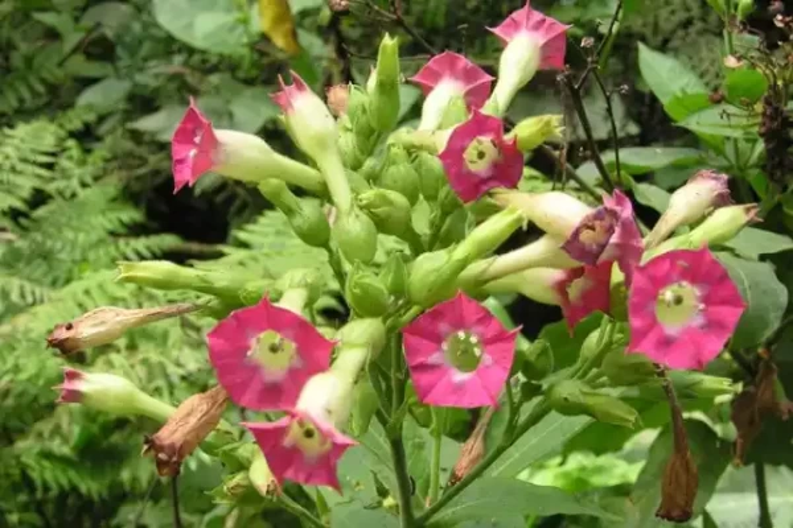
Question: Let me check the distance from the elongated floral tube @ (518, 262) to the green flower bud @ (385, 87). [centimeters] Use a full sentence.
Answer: A string stretched from the elongated floral tube @ (518, 262) to the green flower bud @ (385, 87) would measure 7.5cm.

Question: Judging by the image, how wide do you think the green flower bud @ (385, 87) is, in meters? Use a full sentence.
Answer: The estimated width of the green flower bud @ (385, 87) is 0.007m.

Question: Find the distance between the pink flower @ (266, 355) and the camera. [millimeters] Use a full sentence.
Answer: The camera is separated from the pink flower @ (266, 355) by 395mm.

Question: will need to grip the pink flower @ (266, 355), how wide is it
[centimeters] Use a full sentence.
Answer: For the pink flower @ (266, 355), the width is 2.9cm.

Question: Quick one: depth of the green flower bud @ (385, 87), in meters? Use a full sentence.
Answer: The green flower bud @ (385, 87) has a depth from the camera of 0.480m.

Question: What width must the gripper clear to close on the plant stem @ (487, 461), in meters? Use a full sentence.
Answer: For the plant stem @ (487, 461), the width is 0.003m.

